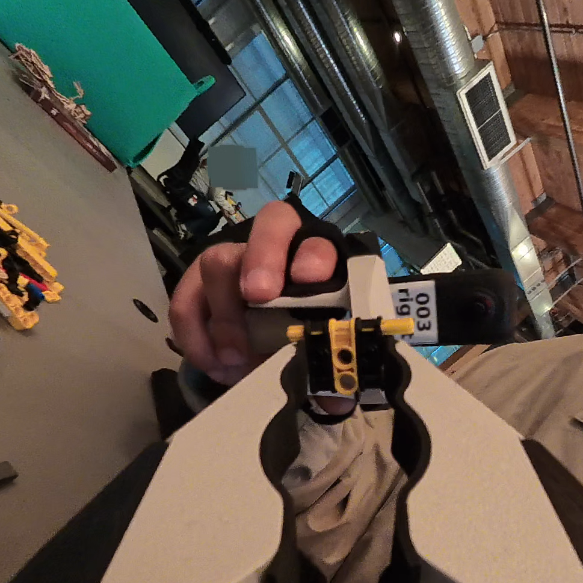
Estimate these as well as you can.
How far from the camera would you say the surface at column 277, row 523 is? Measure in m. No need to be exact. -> about 0.07 metres
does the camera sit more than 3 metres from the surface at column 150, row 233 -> no
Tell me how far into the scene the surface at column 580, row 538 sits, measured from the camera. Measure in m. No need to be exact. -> about 0.06 metres
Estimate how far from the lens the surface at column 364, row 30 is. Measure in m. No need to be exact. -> about 5.42 metres
